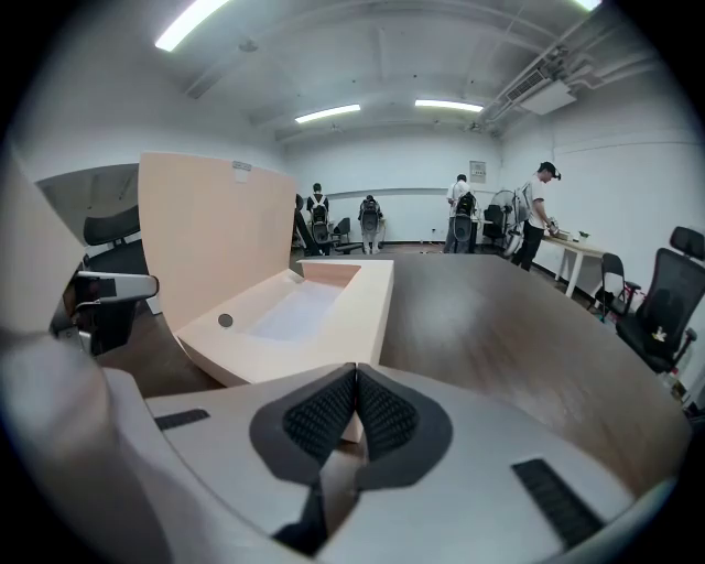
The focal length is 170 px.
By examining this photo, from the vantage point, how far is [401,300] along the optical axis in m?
0.322

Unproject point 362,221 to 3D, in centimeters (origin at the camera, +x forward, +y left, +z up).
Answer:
(329.2, -12.9, 126.0)

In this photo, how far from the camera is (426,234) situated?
4.179 metres

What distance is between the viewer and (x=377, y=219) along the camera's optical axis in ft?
10.675

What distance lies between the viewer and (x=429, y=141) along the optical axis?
3.067 metres

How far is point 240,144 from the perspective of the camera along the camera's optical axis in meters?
2.354

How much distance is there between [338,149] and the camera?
3.540 meters

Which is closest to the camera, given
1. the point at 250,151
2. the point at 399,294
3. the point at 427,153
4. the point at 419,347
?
the point at 419,347

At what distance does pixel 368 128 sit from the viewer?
3.175 meters

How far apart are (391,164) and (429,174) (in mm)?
949

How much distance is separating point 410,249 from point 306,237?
304.4cm

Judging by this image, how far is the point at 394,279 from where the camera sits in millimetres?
416

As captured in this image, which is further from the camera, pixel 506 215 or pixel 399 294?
pixel 506 215

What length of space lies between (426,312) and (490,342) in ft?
0.373

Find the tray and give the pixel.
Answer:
[329,313]

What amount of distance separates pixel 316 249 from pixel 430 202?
373.8 centimetres

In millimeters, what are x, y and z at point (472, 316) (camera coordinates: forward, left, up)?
(251, -199, -58)

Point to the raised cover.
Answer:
(215, 238)

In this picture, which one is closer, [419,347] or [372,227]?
[419,347]
